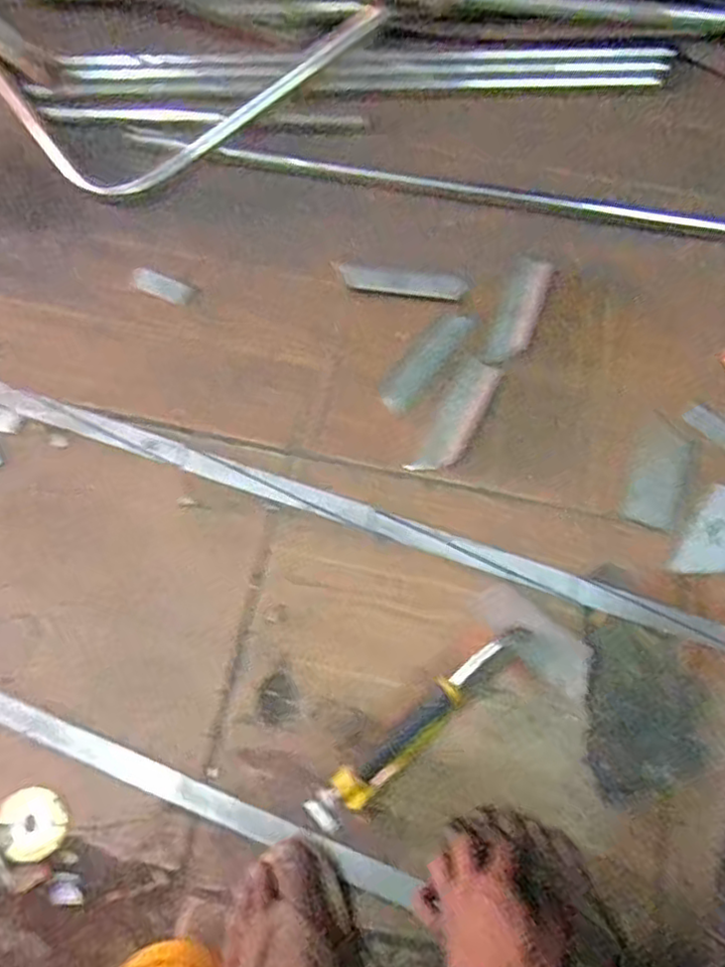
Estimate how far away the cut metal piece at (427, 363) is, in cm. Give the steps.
Endpoints: (465, 314), (387, 408)
Actual size ~ 12.7 cm
Apparent size = sqrt((465 - 387)**2 + (408 - 314)**2) = 122 px
Focal length ~ 690 px
Depth = focal length * actual size / apparent size = 690 * 12.7 / 122 = 71.8 cm
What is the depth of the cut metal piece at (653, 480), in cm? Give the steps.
Endpoints: (673, 425), (640, 525)
Actual size ~ 10.6 cm
Apparent size = sqrt((673 - 640)**2 + (525 - 425)**2) = 105 px
Depth = focal length * actual size / apparent size = 690 * 10.6 / 105 = 69.7 cm
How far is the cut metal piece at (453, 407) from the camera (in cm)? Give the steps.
Endpoints: (487, 363), (426, 471)
Actual size ~ 12.6 cm
Apparent size = sqrt((487 - 426)**2 + (471 - 363)**2) = 124 px
Depth = focal length * actual size / apparent size = 690 * 12.6 / 124 = 70.1 cm
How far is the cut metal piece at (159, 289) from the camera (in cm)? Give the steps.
Endpoints: (132, 274), (191, 298)
Actual size ~ 7.0 cm
Apparent size = sqrt((191 - 132)**2 + (298 - 274)**2) = 64 px
Depth = focal length * actual size / apparent size = 690 * 7.0 / 64 = 75.5 cm
